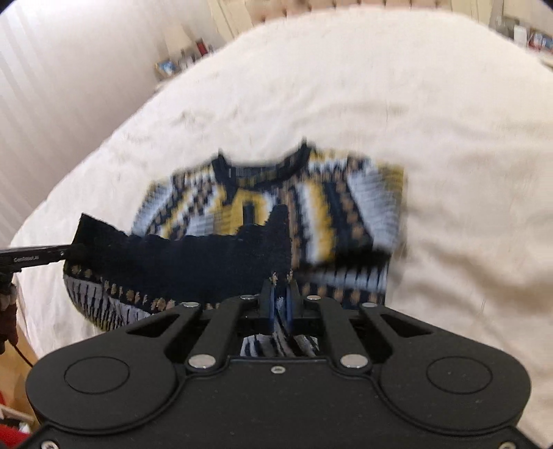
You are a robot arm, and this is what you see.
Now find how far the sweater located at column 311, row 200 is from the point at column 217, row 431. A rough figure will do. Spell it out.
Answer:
Eleven inches.
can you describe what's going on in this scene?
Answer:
a patterned garment in dark, yellow and grey tones is spread out on a large white bed. a black gripper is in the foreground, and another dark gripper reaches in from the left and holds part of the fabric. there's a tufted headboard at the far end of the room.
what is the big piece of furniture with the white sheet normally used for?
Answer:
it's a bed, so it's normally used for sleeping or resting.
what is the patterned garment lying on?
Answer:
it's lying on a bed covered with a white sheet.
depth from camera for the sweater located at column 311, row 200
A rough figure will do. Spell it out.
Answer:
Twelve inches.
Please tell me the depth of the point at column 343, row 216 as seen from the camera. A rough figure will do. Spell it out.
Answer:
Ten inches.
